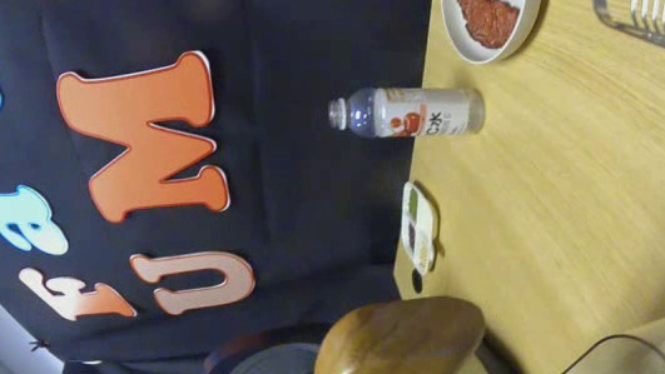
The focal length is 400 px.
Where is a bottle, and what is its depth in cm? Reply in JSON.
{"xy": [381, 110], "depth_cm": 45.4}
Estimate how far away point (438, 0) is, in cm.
56.3
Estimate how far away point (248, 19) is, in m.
0.581
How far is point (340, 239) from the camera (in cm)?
96.9
